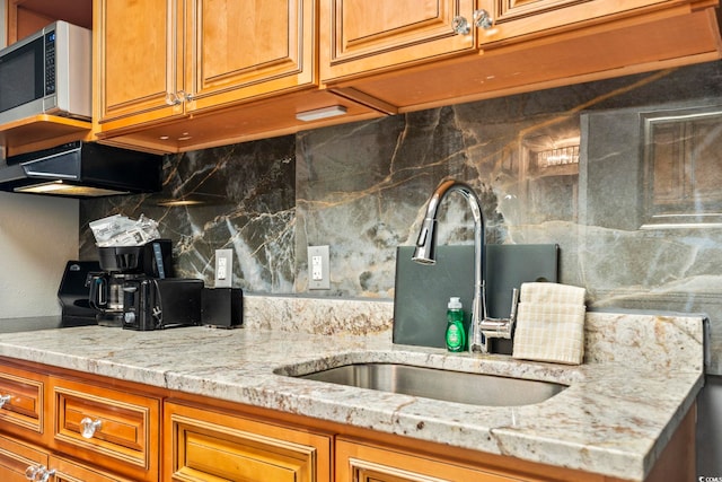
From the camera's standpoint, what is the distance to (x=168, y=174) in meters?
2.29

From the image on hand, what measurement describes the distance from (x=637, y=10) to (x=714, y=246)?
53 cm

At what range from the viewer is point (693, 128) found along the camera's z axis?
48.3 inches

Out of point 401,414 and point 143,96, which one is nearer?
point 401,414

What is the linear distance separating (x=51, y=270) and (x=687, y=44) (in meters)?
2.49

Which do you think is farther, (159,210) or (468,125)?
(159,210)

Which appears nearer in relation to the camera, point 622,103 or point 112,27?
point 622,103

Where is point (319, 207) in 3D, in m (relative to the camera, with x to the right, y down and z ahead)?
(-0.13, -0.11, 1.81)

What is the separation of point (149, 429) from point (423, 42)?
1.00 meters

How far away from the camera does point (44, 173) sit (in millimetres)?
1987

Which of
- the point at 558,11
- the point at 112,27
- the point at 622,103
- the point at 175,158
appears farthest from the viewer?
the point at 175,158

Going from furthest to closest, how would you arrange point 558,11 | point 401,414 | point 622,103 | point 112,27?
point 112,27
point 622,103
point 558,11
point 401,414

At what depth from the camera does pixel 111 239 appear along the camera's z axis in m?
2.09

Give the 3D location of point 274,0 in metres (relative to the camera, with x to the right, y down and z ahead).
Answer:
(-0.22, -0.61, 1.45)

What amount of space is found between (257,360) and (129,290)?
0.82m

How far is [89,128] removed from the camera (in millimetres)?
1948

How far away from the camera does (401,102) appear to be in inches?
61.2

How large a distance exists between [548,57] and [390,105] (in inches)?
19.3

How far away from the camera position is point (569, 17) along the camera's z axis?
3.40ft

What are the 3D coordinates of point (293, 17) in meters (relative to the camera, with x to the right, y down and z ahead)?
(-0.16, -0.55, 1.41)

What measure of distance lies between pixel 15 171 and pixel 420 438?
1.83m

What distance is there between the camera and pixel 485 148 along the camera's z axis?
149 centimetres

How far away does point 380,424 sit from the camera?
864 millimetres
